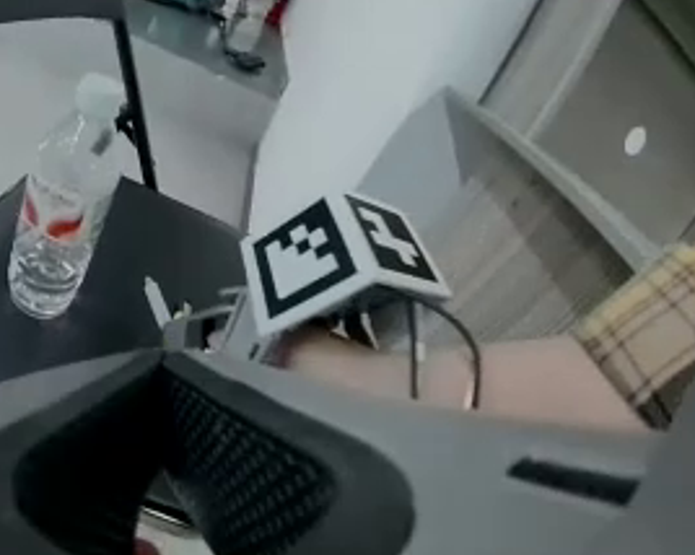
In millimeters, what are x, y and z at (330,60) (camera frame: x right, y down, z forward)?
(-10, -619, 1071)

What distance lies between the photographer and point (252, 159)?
1.618 meters

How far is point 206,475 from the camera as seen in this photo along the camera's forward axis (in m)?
0.096

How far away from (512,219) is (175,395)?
1.604 feet

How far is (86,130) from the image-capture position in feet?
0.650

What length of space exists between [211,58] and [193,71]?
208 mm

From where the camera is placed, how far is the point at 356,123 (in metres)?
0.742

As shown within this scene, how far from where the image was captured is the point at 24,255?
0.771ft

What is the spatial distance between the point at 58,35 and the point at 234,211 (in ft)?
3.802

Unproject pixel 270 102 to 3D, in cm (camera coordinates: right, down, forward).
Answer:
(-28.3, -73.2, 154.9)

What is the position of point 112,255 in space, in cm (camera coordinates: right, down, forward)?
(-25.8, -1.5, 39.2)

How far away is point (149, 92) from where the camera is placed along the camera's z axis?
4.598 feet

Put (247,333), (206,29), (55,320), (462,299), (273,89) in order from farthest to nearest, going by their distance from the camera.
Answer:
(206,29), (273,89), (462,299), (55,320), (247,333)

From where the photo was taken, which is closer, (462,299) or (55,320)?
(55,320)

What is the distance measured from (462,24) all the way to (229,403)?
58.3 centimetres

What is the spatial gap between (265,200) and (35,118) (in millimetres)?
922

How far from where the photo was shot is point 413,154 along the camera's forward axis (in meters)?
0.610

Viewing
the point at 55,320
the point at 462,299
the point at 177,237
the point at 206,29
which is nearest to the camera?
the point at 55,320

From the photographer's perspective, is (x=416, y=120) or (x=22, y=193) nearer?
(x=22, y=193)

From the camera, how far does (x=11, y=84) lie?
1002mm

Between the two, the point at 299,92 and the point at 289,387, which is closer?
the point at 289,387

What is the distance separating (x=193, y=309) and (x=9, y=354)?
203mm

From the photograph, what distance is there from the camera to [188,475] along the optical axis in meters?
0.102
